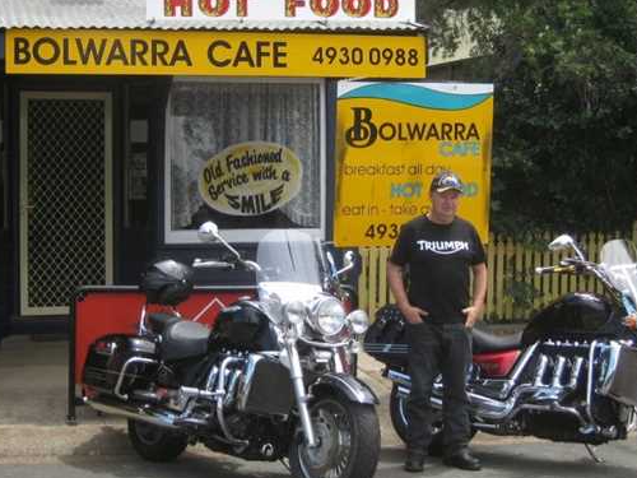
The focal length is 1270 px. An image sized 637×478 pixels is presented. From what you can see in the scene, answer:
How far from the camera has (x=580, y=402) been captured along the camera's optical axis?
758 centimetres

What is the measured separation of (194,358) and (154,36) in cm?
282

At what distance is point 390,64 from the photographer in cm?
963

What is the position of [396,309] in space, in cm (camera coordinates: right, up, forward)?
(51, -45, 824)

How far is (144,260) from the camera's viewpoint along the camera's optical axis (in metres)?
12.2

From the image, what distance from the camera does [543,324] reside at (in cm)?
788

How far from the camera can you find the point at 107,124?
12.1m

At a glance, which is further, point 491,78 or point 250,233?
point 491,78

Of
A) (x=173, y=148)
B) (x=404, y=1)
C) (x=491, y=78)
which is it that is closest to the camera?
(x=404, y=1)

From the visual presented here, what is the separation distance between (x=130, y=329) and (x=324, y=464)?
2.48m

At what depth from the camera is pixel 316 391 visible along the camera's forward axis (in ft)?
22.2

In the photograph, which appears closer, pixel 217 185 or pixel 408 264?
pixel 408 264

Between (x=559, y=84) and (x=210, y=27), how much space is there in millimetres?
6060

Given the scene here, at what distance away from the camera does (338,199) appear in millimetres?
9775

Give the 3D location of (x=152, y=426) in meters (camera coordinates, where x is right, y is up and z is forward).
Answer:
(-1.03, -1.16, 7.88)

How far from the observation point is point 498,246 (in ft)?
43.6

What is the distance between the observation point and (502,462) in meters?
8.20

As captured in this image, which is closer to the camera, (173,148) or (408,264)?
(408,264)

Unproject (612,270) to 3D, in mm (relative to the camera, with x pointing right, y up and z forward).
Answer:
(1774, -191, 7730)

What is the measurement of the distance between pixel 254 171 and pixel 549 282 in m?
3.70

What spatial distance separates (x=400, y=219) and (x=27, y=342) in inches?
159

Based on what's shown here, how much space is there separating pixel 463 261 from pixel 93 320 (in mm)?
2580

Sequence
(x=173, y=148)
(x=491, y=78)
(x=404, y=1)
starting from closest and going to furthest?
(x=404, y=1) → (x=173, y=148) → (x=491, y=78)
